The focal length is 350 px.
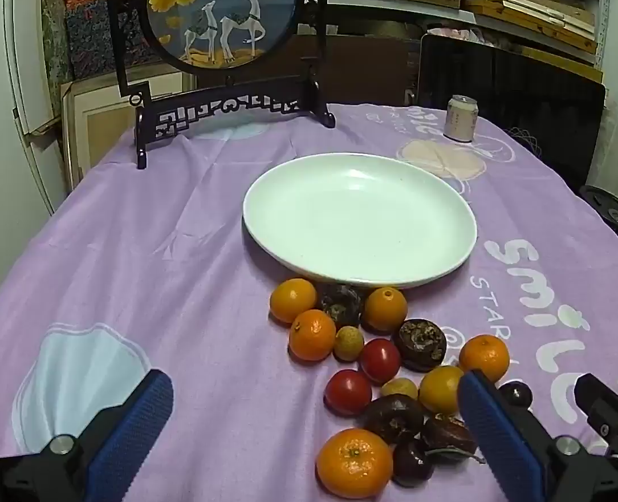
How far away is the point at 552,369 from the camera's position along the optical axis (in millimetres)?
244

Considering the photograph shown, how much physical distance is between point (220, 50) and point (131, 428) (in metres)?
0.64

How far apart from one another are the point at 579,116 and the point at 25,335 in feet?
6.34

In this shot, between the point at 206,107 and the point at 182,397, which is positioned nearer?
the point at 182,397

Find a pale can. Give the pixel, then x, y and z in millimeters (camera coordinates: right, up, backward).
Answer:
(462,118), at (308, 272, -626)

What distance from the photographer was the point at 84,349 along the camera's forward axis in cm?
24.9

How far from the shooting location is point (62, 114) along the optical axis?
1.17 m

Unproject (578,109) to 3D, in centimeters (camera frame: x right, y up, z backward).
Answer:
(123.5, 67.9, -116.3)

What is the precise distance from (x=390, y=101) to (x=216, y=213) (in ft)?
3.70

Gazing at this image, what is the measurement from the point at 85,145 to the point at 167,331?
4.652 ft

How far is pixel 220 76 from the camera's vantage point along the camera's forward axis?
1.927ft

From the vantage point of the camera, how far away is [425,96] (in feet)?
4.01

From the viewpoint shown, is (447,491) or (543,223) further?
(543,223)

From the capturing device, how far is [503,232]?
40.3 cm

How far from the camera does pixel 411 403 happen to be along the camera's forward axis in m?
0.20

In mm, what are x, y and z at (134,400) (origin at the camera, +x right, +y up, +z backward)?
(-50, -41, -84)

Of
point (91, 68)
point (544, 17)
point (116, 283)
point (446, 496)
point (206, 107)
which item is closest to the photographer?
point (446, 496)

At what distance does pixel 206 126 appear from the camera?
2.113ft
